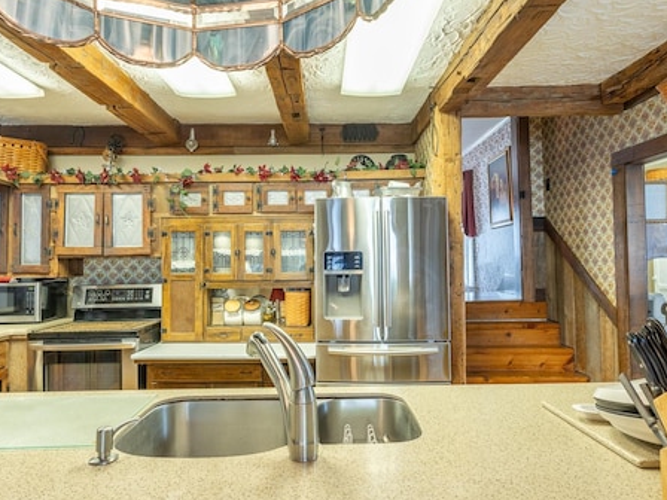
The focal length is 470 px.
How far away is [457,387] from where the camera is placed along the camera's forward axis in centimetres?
170

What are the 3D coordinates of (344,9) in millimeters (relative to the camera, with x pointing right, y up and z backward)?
(23, 539, -1065)

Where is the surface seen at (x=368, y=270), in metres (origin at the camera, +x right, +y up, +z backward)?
(0.22, -0.13, -3.05)

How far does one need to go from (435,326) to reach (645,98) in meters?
1.92

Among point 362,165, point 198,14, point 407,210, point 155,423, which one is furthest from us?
point 362,165

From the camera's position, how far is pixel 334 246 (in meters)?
3.08

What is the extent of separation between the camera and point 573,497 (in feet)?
2.88

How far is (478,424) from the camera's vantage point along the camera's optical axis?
1.27 m

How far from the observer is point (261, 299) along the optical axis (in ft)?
12.0

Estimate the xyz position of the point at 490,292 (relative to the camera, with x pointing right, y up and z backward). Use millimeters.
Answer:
(1983, -540, -6209)

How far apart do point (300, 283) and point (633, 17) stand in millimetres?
2416

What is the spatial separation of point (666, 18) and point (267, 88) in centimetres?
213

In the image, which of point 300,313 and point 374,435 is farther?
point 300,313

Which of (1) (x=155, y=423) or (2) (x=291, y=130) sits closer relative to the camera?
(1) (x=155, y=423)

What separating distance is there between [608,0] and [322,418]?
6.80ft

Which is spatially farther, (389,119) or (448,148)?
(389,119)

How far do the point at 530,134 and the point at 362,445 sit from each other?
429cm

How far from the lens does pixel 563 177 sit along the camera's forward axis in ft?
14.1

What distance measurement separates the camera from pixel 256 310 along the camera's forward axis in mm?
3532

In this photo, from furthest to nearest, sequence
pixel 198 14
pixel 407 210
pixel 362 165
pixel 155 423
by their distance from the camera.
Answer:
pixel 362 165, pixel 407 210, pixel 155 423, pixel 198 14

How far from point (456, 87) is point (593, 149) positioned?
66.7 inches

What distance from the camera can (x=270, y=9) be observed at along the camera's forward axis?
3.65ft

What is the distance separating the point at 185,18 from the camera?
111cm
